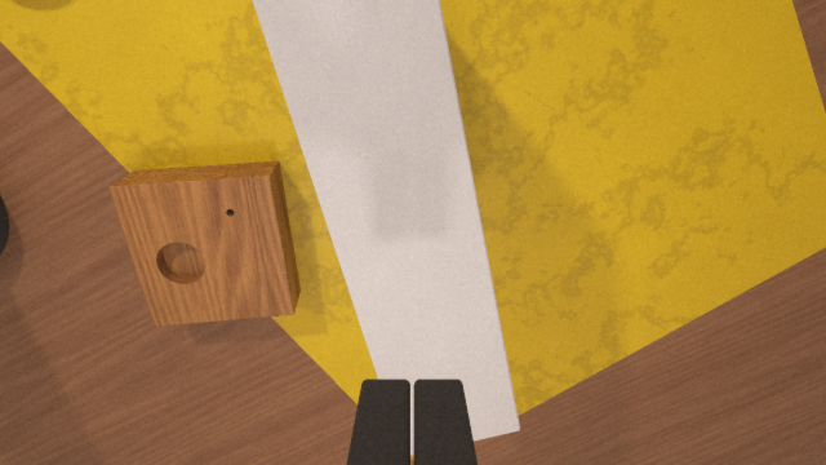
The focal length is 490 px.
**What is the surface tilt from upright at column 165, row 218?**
90°.

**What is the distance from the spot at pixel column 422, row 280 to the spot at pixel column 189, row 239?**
0.175 m.

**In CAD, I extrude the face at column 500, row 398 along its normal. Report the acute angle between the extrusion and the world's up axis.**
0°.

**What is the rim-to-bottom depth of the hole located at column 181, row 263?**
0.009 m.

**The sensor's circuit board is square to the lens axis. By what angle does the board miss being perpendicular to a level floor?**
66°.

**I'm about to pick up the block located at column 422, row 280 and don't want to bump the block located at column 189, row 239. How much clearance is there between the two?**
0.046 m.

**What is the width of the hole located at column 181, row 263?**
0.026 m.

